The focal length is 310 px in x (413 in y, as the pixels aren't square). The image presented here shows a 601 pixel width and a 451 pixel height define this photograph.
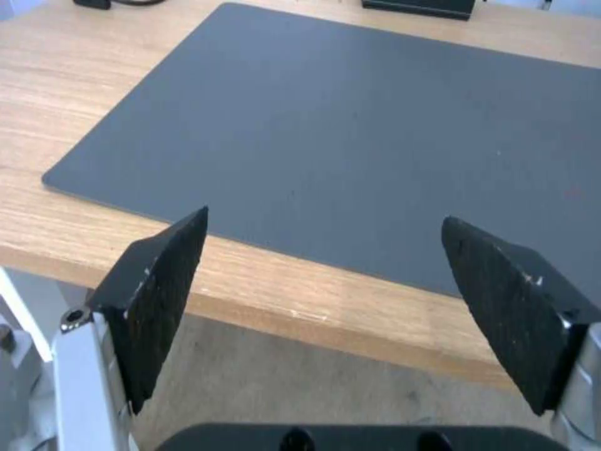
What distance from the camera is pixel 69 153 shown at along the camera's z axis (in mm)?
262

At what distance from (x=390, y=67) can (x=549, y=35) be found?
37.5 centimetres

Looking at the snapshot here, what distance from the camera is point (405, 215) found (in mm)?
250

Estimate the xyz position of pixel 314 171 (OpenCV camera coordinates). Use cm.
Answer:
(1.4, -3.9, 27.3)

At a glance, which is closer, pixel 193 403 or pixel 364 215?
pixel 364 215

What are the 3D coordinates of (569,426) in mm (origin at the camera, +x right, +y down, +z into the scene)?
(67, 37, 75)

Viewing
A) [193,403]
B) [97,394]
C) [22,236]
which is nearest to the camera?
[97,394]

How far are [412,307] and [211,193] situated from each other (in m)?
0.166

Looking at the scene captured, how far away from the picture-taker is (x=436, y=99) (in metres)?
0.365

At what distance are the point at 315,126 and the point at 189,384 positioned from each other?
0.792 metres

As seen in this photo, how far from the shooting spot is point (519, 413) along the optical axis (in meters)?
0.915

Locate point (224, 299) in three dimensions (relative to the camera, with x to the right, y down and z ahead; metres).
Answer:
(-0.048, 0.034, 0.197)

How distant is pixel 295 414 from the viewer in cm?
86.6

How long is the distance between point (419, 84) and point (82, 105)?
0.384 meters

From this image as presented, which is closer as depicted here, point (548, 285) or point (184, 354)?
point (548, 285)

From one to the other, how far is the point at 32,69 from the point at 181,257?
0.375 metres

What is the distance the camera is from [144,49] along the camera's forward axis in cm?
38.5

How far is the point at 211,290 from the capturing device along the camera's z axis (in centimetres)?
19.9

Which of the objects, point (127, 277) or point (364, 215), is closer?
point (127, 277)

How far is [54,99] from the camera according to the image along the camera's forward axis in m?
0.308

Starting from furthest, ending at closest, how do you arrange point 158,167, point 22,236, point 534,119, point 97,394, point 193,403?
1. point 193,403
2. point 534,119
3. point 158,167
4. point 22,236
5. point 97,394

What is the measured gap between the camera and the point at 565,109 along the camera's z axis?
37.3cm

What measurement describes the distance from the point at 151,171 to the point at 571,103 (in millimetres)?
499
